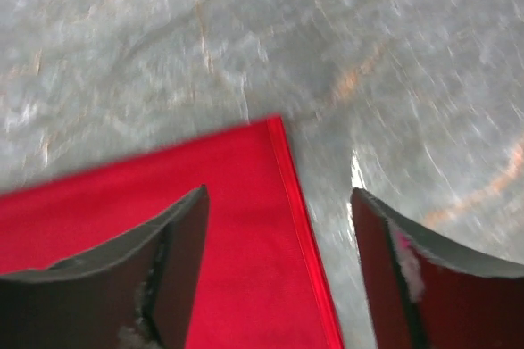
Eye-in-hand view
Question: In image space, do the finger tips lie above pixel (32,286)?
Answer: Yes

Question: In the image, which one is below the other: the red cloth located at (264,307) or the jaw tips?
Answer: The red cloth located at (264,307)

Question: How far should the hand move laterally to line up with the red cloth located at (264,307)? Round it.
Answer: Left 0.01 m

